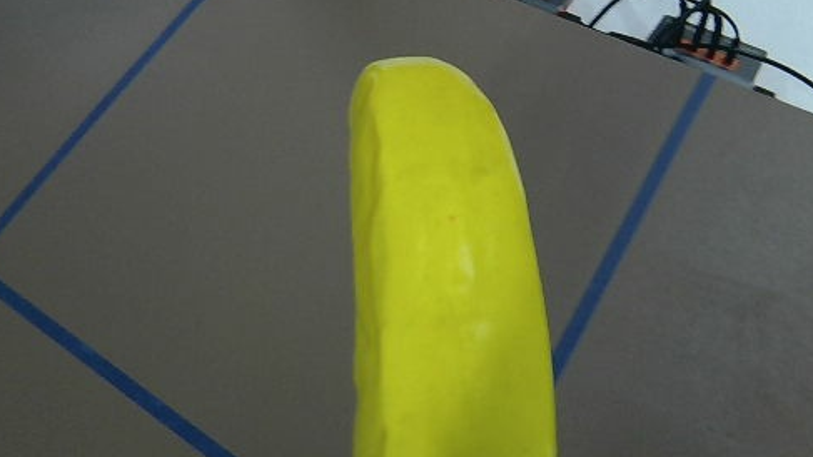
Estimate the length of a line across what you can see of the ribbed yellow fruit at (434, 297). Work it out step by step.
Real size ≈ 3.2 cm
Opposite edges: (355, 298), (541, 297)
Size in the image = √((541 - 355)² + (298 - 297)²) = 186 px
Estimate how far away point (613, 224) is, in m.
0.512
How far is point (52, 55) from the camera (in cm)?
66.1
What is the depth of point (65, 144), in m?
0.610
